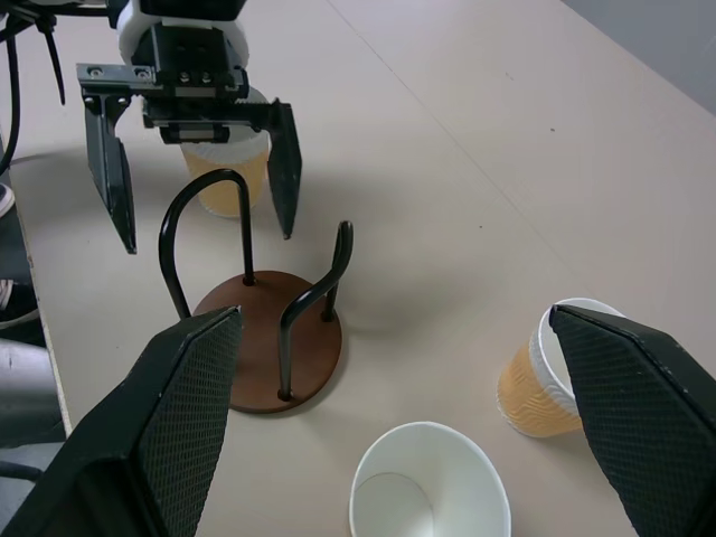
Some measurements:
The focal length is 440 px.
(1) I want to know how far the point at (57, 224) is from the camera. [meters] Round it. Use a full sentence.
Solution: From the viewpoint of this photo, the point at (57, 224) is 0.33 metres away.
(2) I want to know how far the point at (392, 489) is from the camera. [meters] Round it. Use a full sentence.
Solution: From the viewpoint of this photo, the point at (392, 489) is 0.26 metres away.
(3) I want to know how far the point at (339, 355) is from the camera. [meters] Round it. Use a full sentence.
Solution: From the viewpoint of this photo, the point at (339, 355) is 0.31 metres away.
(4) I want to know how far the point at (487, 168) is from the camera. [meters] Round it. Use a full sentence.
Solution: From the viewpoint of this photo, the point at (487, 168) is 0.43 metres away.
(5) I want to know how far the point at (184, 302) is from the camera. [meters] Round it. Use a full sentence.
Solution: From the viewpoint of this photo, the point at (184, 302) is 0.22 metres away.
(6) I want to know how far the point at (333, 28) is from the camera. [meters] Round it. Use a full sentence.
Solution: From the viewpoint of this photo, the point at (333, 28) is 0.54 metres away.
